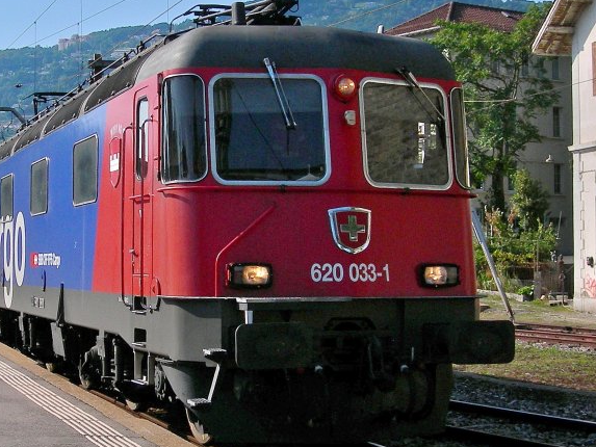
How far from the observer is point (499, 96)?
45.6 m

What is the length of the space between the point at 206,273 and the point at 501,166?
1548 inches

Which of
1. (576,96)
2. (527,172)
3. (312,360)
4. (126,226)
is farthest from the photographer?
(527,172)

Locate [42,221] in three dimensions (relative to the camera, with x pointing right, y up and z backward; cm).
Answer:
(-303, 2, -1268)

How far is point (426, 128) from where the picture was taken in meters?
8.80

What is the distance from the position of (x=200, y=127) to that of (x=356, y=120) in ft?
4.03

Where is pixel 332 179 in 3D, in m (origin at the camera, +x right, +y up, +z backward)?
(0.26, 0.33, -8.22)

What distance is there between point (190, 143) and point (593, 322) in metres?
19.4

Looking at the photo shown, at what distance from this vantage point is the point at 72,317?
37.2 ft

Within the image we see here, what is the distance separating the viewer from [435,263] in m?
8.63

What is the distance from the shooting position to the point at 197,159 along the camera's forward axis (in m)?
8.06

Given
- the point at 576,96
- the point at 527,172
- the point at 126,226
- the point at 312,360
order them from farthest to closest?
the point at 527,172 → the point at 576,96 → the point at 126,226 → the point at 312,360

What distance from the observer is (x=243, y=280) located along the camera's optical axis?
795 cm

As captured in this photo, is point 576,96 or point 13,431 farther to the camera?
point 576,96

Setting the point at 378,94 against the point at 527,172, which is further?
the point at 527,172

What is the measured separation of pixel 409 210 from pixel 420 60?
1.31 metres

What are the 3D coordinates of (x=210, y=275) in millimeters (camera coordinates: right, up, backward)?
(-643, -386, -7968)

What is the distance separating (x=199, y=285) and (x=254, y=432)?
1.17m

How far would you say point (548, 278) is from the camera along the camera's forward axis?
119 feet

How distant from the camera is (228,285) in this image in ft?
26.1

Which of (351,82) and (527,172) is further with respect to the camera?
(527,172)

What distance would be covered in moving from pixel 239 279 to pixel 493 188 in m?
40.3

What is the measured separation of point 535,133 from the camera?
46.3 metres
